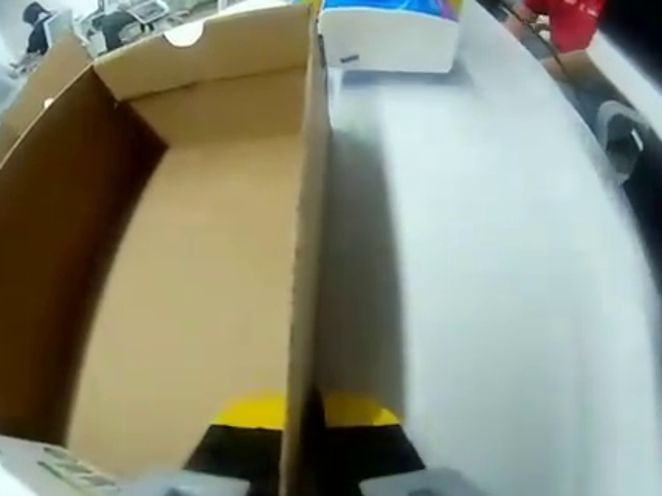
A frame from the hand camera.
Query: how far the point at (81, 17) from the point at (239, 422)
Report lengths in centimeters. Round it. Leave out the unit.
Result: 409
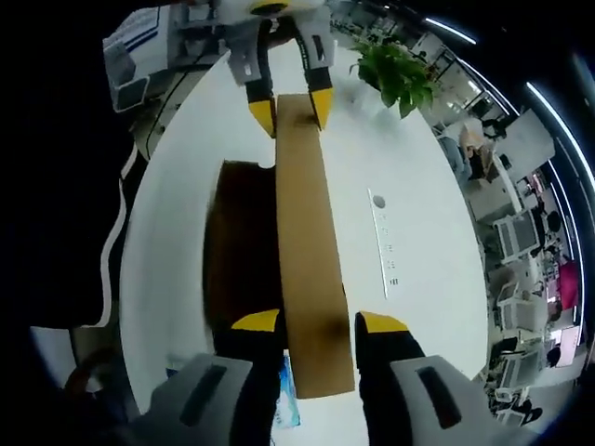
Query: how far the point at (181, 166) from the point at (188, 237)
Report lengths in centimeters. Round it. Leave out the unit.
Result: 18
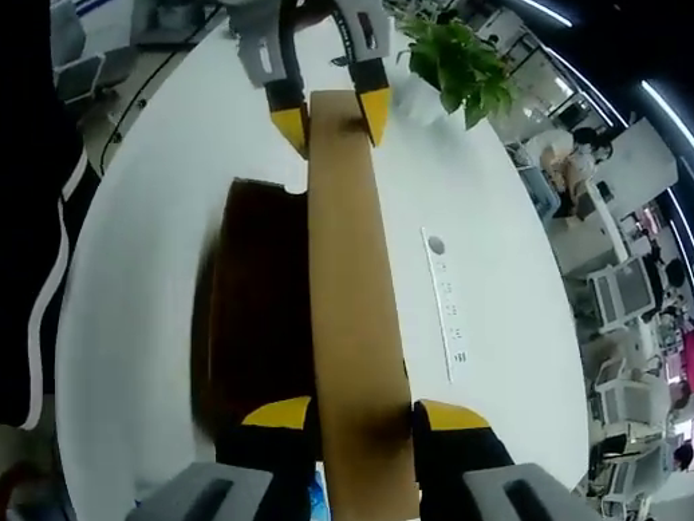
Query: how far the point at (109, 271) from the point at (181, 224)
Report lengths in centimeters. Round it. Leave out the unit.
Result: 12
